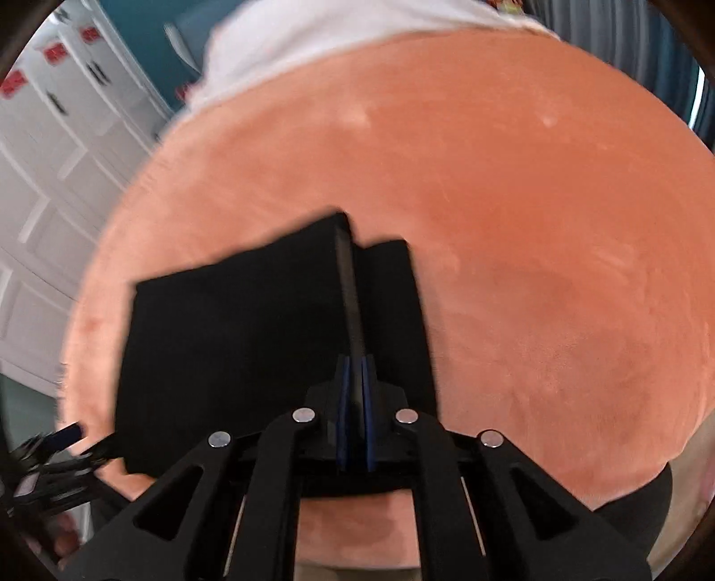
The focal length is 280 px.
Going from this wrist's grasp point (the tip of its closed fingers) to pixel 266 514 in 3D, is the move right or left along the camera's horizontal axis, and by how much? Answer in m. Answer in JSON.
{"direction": "left", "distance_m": 0.019}

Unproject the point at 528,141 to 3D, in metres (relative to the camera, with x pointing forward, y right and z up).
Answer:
(0.226, 0.192, 0.165)

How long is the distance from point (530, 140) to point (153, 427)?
0.48 meters

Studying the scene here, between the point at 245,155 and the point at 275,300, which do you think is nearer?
the point at 275,300

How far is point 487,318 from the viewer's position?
16.1 centimetres

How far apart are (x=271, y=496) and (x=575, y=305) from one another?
0.646ft

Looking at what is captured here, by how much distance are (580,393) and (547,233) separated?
12.3 cm

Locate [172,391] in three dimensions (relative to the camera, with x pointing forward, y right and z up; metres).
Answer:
(0.188, -0.159, -0.088)

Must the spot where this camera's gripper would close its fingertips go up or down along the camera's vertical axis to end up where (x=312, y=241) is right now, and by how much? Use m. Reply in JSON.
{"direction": "up", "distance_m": 0.075}

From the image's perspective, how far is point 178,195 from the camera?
0.41 meters

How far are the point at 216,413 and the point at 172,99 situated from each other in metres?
2.35

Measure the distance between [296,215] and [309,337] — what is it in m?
0.14

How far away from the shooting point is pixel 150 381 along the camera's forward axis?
199 mm

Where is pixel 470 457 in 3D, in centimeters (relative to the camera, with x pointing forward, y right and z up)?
(6.2, 3.3, -4.7)

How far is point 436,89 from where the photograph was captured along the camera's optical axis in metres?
0.33

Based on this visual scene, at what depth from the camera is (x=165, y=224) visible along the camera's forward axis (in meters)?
0.37

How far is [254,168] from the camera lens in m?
0.35

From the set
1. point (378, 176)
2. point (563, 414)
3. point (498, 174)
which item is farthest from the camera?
point (378, 176)

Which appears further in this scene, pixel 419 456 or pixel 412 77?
pixel 412 77

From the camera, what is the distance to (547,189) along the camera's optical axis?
192mm

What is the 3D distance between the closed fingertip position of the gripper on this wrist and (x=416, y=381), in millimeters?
44

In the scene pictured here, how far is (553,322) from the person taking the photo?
0.475ft

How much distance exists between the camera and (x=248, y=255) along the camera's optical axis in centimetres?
22.3

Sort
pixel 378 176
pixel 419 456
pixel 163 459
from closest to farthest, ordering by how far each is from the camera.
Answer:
pixel 419 456
pixel 163 459
pixel 378 176

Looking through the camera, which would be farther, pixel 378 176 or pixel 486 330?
pixel 378 176

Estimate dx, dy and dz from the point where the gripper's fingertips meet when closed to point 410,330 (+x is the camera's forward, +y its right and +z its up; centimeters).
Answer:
(3.6, 3.2, 1.3)

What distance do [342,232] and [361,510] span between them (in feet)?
0.64
